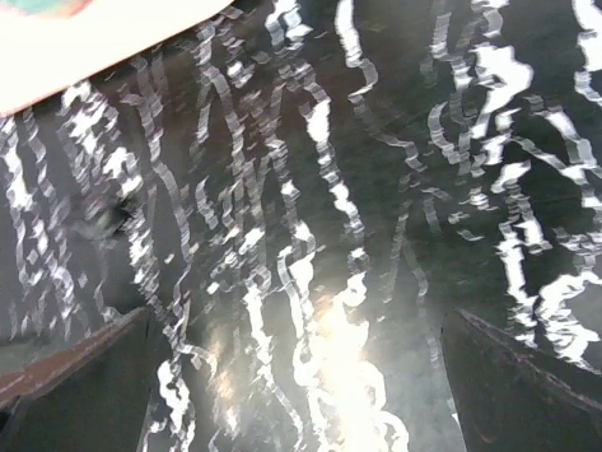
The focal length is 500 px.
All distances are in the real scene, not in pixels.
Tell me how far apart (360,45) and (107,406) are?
31.0cm

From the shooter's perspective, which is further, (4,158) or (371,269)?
(4,158)

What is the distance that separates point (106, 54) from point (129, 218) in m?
0.136

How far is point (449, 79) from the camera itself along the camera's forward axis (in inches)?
13.02

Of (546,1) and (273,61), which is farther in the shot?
(273,61)

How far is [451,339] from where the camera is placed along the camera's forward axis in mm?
140

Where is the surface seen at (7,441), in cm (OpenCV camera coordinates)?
(-4.4, 3.2, 7.2)

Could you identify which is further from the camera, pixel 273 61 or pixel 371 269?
pixel 273 61

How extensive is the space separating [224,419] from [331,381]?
10.2 centimetres

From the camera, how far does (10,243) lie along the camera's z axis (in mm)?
498

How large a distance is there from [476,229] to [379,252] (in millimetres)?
66

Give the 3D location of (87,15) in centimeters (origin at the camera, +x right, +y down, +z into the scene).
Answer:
(-17.5, -17.2, 41.5)

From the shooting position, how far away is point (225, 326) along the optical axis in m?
0.398

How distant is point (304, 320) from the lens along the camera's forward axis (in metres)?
0.371

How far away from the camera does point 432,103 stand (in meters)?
0.335

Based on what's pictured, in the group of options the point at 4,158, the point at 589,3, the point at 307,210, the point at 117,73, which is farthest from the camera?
the point at 4,158

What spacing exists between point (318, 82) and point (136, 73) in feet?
0.556

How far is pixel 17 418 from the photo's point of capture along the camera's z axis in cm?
7.5

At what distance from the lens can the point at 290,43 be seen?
1.235ft

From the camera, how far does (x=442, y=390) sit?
1.084 feet

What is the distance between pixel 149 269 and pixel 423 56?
275 millimetres

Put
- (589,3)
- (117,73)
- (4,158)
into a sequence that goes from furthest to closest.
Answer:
(4,158), (117,73), (589,3)

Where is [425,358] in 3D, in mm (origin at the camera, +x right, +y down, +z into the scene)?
(85, 90, 335)
